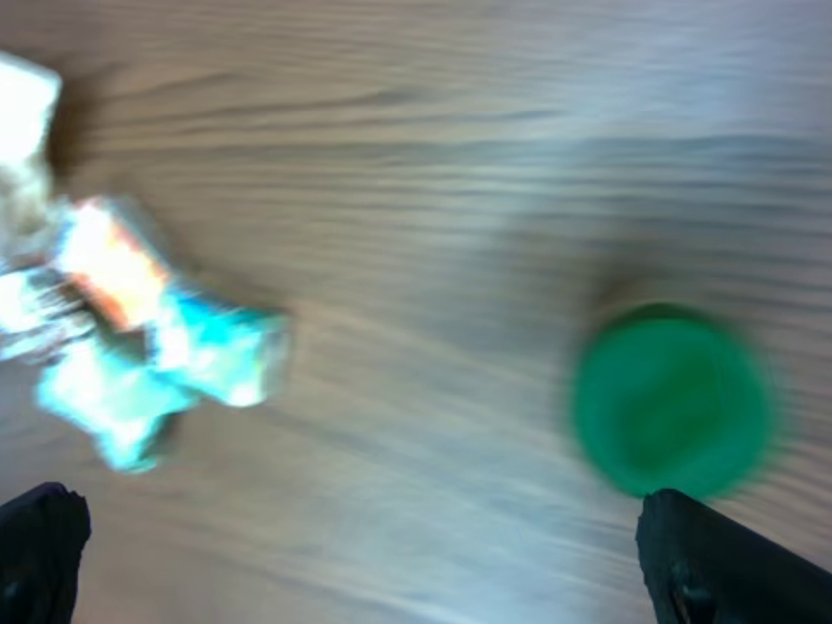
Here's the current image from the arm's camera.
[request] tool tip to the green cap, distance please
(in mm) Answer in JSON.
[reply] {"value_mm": 133}
